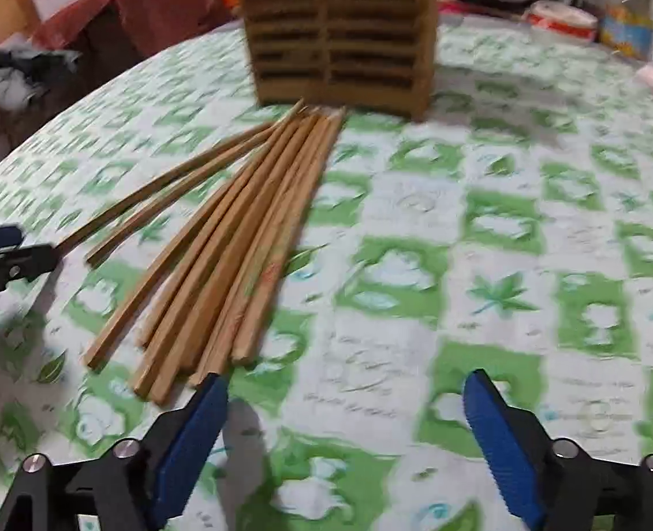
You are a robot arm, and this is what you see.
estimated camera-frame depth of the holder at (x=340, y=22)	8 inches
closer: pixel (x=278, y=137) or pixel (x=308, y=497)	Pixel (x=308, y=497)
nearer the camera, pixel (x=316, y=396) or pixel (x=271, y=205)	Pixel (x=316, y=396)
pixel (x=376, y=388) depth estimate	5 inches
